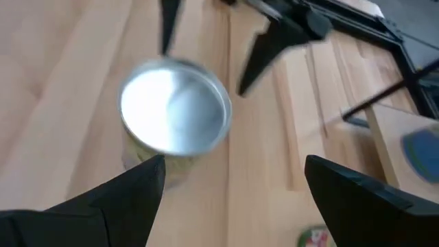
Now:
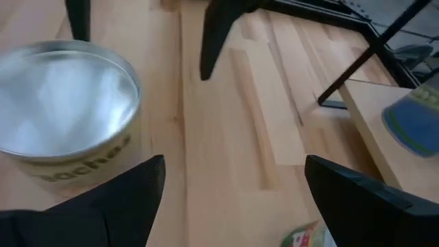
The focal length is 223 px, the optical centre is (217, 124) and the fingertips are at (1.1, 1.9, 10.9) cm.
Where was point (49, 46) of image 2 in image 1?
[168, 62]
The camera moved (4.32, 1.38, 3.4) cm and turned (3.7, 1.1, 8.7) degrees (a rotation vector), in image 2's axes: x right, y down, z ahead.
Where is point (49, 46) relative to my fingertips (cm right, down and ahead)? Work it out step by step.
Same point in image 1: (168, 62)
Lens distortion: small
Corrected for the turn = (168, 62) rotated by (-3.7, -1.1, -8.7) degrees = (157, 85)
Disparity in x = 157 - 49 = 108 px
Pixels from centre = 157 - 217 = -60 px
Depth = (focal length * move right - pixels from centre * move ahead) / disparity = (223 * 4.32 - (-60) * 3.4) / 108 = (963.36 - (-204)) / 108 = 1167.36 / 108 = 10.8 cm
Right of the camera = (x - centre x) * depth / focal length = (49 - 217) * 10.8 / 223 = -8.1 cm
Down from the camera = (y - centre y) * depth / focal length = (46 - 124) * 10.8 / 223 = -3.8 cm
Offset = (right, down, depth) - fingertips = (-8.1, -3.8, 10.8) - (1.1, 1.9, 10.9) = (-9.2, -5.7, -0.1) cm
Is that point where the fingertips would close? no
